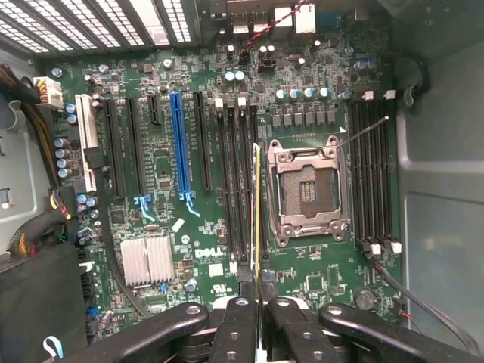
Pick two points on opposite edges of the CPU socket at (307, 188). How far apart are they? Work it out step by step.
Physical size ≈ 8.4 cm
Opposite edges: (304, 148), (311, 235)
Size in the image = √((311 - 304)² + (235 - 148)²) = 87 px
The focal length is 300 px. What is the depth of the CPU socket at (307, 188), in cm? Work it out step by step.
Depth = focal length · physical size / size in the image = 300 · 8.4 / 87 = 29.0 cm
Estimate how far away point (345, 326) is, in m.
0.091
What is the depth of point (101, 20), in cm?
21.3
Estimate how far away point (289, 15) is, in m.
0.229
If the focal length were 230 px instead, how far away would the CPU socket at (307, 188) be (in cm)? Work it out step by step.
Depth = focal length · physical size / size in the image = 230 · 8.4 / 87 = 22.2 cm
